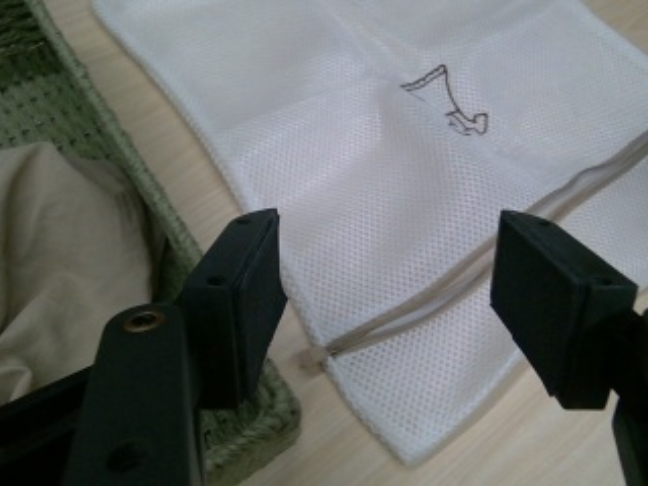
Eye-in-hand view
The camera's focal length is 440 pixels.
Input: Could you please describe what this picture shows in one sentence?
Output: Two black gripper jaws are open above a white mesh bag with a zip, lying on a pale wood-look surface beside a green woven basket with beige fabric in it.
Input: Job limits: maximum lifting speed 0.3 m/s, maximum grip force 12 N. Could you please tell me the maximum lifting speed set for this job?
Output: 0.3 m/s
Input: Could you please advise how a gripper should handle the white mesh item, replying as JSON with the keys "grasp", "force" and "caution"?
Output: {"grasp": "pinch a fold of the fabric or an edge", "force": "gentle", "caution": "avoid snagging the mesh or pulling hard on the zip"}
Input: Which is the closer of the two, the surface at column 487, row 387 or the surface at column 608, row 189? Reply in plain English.
Output: The surface at column 487, row 387 is nearer the lens.
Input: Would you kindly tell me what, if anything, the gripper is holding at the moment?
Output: Nothing, the jaws are open and empty.
